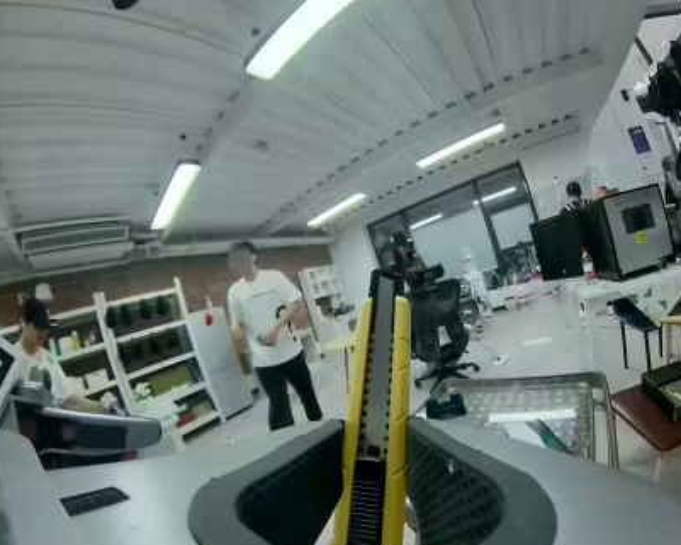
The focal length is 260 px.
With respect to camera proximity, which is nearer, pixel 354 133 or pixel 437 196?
pixel 354 133

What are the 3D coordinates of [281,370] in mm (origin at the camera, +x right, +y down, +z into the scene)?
(-478, 763, 1916)

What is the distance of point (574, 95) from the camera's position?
7.586 feet

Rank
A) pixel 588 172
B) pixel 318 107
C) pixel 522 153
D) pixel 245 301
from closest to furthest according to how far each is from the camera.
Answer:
pixel 245 301
pixel 318 107
pixel 588 172
pixel 522 153

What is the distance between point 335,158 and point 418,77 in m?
1.495

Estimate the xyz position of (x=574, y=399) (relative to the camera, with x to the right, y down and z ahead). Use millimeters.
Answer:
(694, 373, 524)

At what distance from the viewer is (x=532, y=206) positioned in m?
3.729

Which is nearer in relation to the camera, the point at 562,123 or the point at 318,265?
the point at 562,123

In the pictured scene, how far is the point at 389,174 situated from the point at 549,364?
12.100 ft

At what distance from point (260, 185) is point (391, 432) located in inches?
145.80

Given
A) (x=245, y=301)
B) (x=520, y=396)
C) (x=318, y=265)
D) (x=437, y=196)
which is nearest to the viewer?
(x=520, y=396)

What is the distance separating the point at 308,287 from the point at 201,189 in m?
2.930

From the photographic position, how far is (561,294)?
3.180 metres

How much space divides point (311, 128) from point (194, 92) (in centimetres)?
122.3

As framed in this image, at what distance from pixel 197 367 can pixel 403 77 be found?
4.069m

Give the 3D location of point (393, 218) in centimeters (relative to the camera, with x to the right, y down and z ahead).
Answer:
(110.7, -117.3, 536.4)

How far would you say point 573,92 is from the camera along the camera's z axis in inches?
87.96

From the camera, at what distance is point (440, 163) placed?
14.019 feet

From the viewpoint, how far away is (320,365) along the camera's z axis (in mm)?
4475

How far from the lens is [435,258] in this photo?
16.326 ft

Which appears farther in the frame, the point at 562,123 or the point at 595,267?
the point at 562,123

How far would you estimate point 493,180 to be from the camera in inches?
163.39

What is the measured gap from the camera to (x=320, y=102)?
86.93 inches
